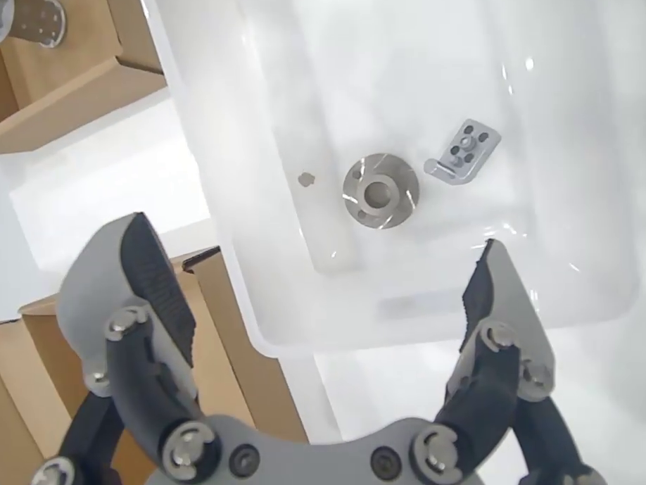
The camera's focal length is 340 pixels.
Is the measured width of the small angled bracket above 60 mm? No
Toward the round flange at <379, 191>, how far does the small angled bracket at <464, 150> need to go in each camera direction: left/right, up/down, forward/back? Left 53 mm / down 26 mm / forward 18 mm
